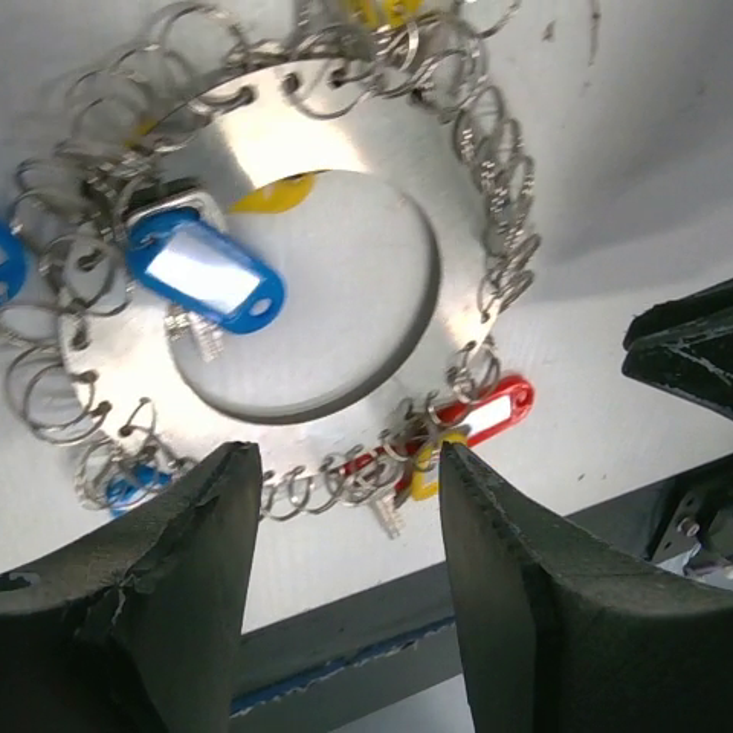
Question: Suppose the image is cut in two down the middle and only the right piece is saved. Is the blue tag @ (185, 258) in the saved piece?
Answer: No.

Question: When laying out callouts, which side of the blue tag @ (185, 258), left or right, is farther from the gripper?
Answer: Left.

